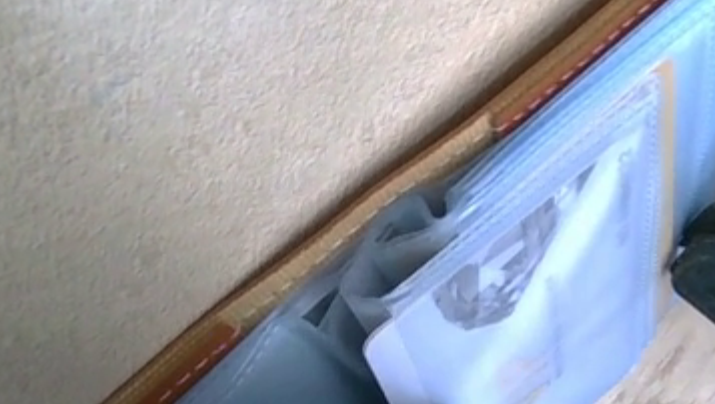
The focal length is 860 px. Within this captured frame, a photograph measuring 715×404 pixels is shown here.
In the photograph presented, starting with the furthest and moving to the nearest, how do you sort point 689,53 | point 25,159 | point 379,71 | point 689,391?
point 689,391 → point 689,53 → point 379,71 → point 25,159

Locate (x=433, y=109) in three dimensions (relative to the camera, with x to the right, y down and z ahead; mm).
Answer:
(11, -12, 118)

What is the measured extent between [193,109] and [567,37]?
0.190 ft

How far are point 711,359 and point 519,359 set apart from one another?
0.14 meters

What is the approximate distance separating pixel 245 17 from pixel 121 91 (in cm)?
1.5

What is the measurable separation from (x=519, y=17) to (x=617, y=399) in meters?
0.14

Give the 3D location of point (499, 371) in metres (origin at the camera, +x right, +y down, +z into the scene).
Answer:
(0.025, 0.029, 0.146)

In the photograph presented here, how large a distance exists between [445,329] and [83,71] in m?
0.06

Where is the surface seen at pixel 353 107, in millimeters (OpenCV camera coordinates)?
(0, -12, 109)

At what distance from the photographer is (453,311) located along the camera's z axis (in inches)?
4.98

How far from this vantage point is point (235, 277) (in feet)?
0.37

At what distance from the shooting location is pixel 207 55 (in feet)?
0.31

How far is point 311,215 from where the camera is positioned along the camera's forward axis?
115 millimetres

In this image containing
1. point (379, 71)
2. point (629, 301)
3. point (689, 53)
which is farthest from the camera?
point (629, 301)

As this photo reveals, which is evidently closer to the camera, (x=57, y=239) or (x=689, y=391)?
(x=57, y=239)

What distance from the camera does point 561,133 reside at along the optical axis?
0.401ft

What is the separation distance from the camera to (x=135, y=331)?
0.11 metres

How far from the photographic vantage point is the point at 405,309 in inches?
4.64

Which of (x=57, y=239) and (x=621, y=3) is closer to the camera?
(x=57, y=239)

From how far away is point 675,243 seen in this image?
171mm

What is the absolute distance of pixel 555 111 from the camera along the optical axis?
12.2 centimetres

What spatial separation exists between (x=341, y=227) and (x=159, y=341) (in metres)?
0.03
